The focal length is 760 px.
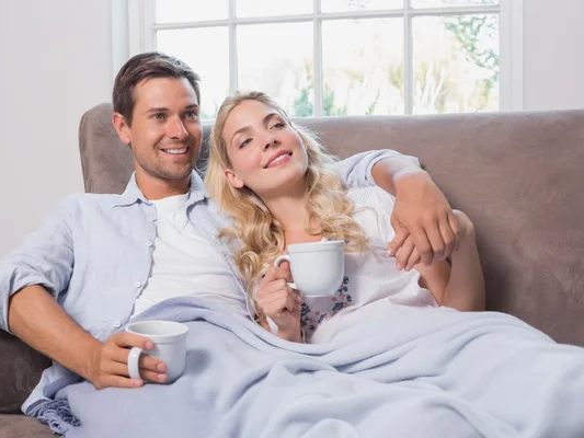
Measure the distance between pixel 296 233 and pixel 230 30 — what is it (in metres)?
1.46

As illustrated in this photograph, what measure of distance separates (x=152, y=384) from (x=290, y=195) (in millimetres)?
639

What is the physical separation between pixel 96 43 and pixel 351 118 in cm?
129

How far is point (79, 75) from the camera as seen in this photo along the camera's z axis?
2.84m

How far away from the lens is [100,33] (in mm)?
2827

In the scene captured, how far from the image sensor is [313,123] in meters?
1.96

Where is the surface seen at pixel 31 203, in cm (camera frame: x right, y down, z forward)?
(-99, -6, 289)

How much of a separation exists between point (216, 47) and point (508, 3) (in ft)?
3.67

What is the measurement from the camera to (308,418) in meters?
1.03

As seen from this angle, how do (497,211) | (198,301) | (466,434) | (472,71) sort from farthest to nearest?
(472,71) → (497,211) → (198,301) → (466,434)

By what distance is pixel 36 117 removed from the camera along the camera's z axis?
113 inches

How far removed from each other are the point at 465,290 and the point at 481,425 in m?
0.66

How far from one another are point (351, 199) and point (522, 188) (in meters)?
0.42

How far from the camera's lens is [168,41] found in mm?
3040

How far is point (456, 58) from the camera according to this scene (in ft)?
9.30

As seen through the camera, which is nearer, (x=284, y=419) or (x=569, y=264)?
(x=284, y=419)

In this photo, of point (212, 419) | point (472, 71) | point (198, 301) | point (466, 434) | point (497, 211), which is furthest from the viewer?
point (472, 71)

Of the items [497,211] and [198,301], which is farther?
[497,211]

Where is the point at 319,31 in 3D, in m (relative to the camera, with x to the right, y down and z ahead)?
(0.10, -0.72, 2.89)

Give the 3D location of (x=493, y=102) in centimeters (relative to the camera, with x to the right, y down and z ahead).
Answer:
(75, -44, 283)

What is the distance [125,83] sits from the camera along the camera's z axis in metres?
1.88

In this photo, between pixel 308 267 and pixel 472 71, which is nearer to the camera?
pixel 308 267

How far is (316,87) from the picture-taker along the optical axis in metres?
2.88
